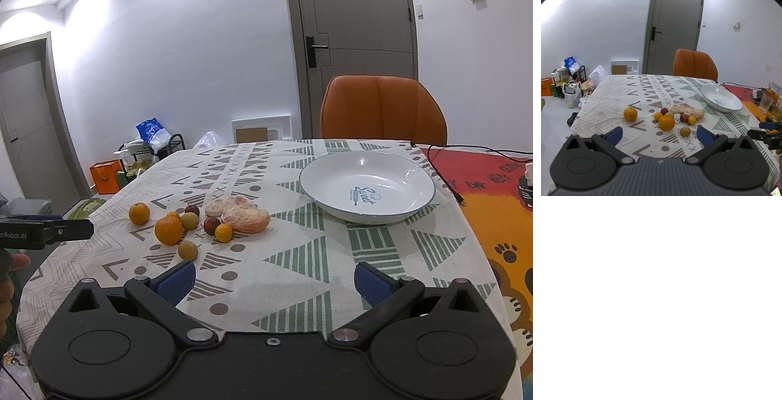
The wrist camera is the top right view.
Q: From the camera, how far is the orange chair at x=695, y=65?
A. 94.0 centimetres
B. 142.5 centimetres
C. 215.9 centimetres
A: A. 94.0 centimetres
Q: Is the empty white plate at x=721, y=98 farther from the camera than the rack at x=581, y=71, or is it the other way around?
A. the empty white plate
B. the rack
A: B. the rack
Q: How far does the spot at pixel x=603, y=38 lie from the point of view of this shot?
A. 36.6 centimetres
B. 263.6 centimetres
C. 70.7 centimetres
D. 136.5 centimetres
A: D. 136.5 centimetres
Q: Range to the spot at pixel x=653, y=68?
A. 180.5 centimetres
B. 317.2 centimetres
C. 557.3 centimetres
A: A. 180.5 centimetres
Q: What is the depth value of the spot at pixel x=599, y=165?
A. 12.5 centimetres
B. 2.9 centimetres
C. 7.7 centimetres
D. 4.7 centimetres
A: D. 4.7 centimetres
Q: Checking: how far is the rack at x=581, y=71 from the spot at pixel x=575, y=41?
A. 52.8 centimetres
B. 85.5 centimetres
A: A. 52.8 centimetres
